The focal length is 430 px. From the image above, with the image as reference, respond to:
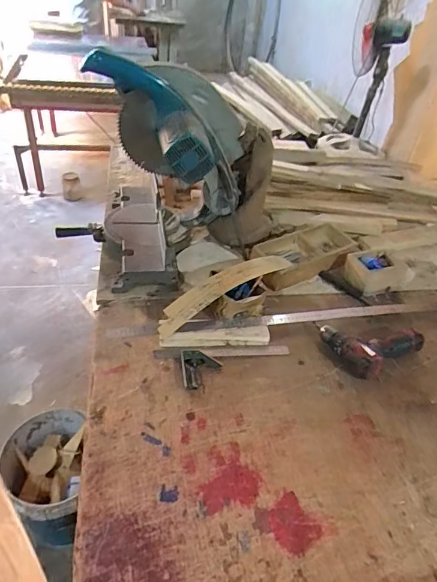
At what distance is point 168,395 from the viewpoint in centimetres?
81.1

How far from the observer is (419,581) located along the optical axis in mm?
605

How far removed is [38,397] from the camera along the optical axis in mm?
1589

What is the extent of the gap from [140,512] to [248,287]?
507mm

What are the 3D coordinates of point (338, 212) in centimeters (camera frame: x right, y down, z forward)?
(34.8, -22.9, 124.8)

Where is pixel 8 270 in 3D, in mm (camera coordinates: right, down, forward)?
(-1007, -99, 2058)

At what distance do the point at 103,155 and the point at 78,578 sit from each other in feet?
7.63

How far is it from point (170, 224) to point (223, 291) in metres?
0.29

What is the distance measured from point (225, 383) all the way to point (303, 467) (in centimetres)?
20.8

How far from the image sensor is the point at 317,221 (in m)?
1.23

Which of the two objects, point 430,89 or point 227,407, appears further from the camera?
point 430,89

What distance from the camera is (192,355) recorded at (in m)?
0.87

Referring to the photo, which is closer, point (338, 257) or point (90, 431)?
point (90, 431)

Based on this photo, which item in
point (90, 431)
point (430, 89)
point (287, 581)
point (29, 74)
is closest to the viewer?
point (287, 581)

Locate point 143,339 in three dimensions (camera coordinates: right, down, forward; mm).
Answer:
(-155, 102, 894)

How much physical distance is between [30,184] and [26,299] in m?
0.85

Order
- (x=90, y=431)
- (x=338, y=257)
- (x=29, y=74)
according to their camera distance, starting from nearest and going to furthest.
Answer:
1. (x=90, y=431)
2. (x=338, y=257)
3. (x=29, y=74)

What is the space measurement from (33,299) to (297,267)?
134.4 cm

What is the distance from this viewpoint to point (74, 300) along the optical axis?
1.92 m

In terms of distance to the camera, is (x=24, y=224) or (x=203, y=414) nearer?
(x=203, y=414)

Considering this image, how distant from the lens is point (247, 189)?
1.05m

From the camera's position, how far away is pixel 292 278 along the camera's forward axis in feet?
3.44

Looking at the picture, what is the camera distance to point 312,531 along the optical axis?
2.130ft
